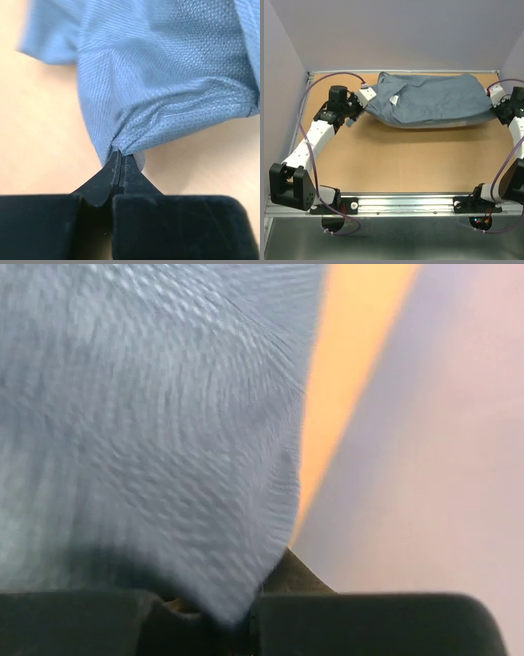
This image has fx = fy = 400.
Estimate the true distance between the surface at 290,613 and the surface at 362,333.
(A) 1.003 metres
(B) 0.313 metres
(C) 0.561 metres
(D) 0.175 metres
=> (B)
Which one is closer to the lens, the surface at 275,650 or the surface at 362,333, in this image?
(A) the surface at 362,333
(B) the surface at 275,650
=> (B)
Can you see whether the surface at 290,613 or the surface at 346,310 is farther from the camera?
(A) the surface at 346,310
(B) the surface at 290,613
=> (A)
Can you tell me whether the surface at 341,625 or the surface at 331,315 is closer to the camera?
(A) the surface at 341,625
(B) the surface at 331,315
=> (A)
the depth at the surface at 366,274?
(A) 0.186 metres
(B) 0.495 metres
(C) 0.303 metres
=> (C)
